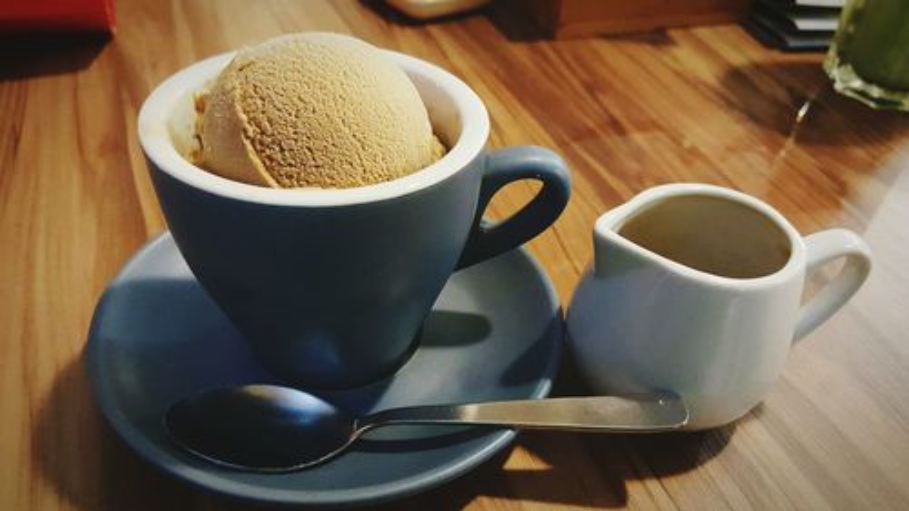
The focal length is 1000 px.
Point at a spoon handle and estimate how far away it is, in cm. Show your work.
Position in the image: (546, 415)
Endpoints: (357, 422), (684, 411)
Size in the image = sqrt((684 - 357)^2 + (422 - 411)^2) = 327 px
Real size ≈ 8.6 cm
Distance from the camera = focal length * real size / size in the image = 1000 * 8.6 / 327 = 26.3 cm
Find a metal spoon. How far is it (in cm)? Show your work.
Position in the image: (331, 430)
Endpoints: (168, 430), (684, 411)
Size in the image = sqrt((684 - 168)^2 + (430 - 411)^2) = 516 px
Real size ≈ 13.5 cm
Distance from the camera = focal length * real size / size in the image = 1000 * 13.5 / 516 = 26.2 cm
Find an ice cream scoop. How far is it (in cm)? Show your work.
Position in the image: (313, 117)
Endpoints: (200, 113), (428, 119)
Size in the image = sqrt((428 - 200)^2 + (119 - 113)^2) = 228 px
Real size ≈ 6.0 cm
Distance from the camera = focal length * real size / size in the image = 1000 * 6.0 / 228 = 26.3 cm
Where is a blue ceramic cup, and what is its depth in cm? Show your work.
Position in the image: (342, 240)
Endpoints: (179, 244), (560, 211)
Size in the image = sqrt((560 - 179)^2 + (244 - 211)^2) = 382 px
Real size ≈ 10.0 cm
Distance from the camera = focal length * real size / size in the image = 1000 * 10.0 / 382 = 26.2 cm
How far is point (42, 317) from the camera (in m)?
0.317
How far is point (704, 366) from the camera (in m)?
0.264
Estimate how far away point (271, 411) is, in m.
0.263
